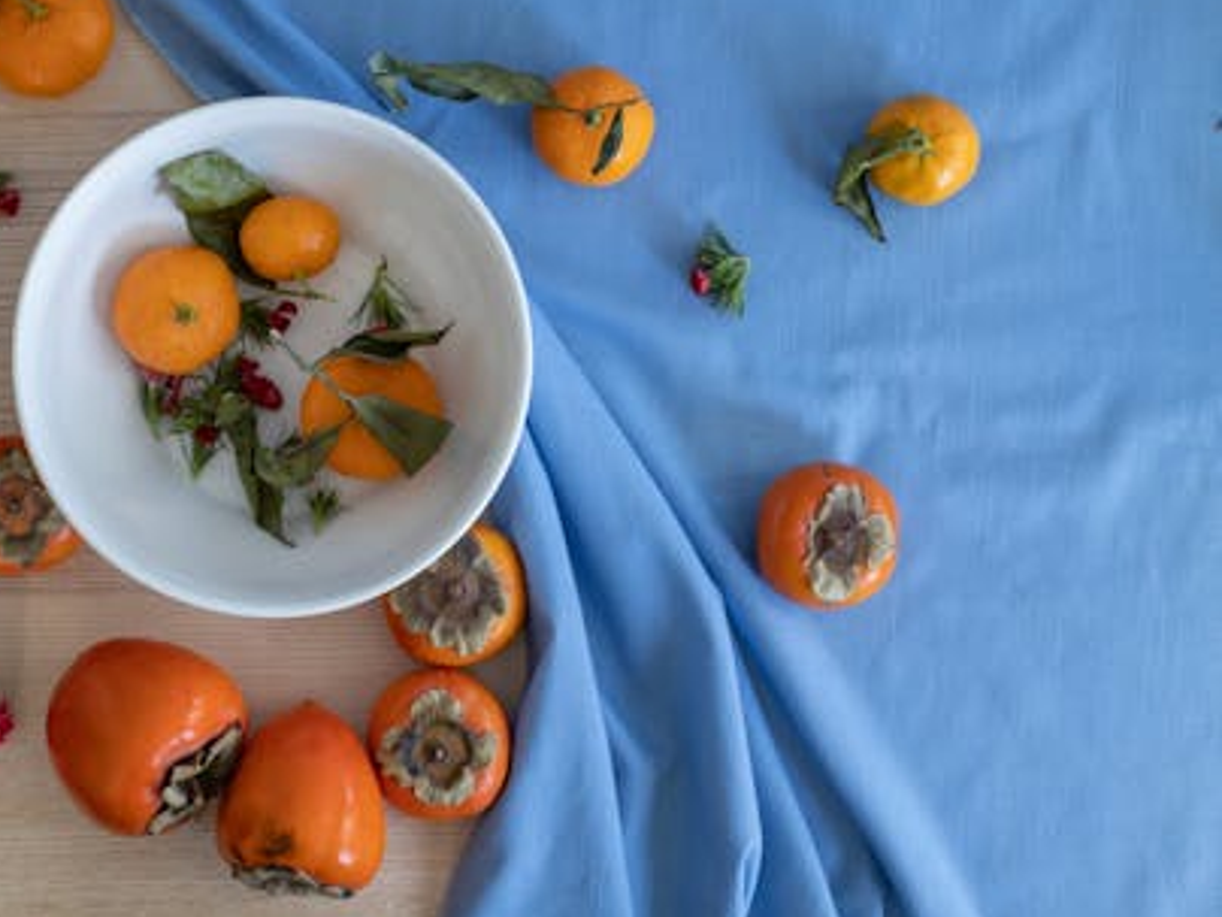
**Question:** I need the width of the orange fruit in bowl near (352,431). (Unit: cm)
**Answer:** approx. 6.5 cm

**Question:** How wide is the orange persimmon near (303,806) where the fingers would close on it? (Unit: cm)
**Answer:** approx. 7.4 cm

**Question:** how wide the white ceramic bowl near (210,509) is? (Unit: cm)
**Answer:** approx. 24.0 cm

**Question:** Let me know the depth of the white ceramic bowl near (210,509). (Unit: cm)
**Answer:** approx. 96.4 cm

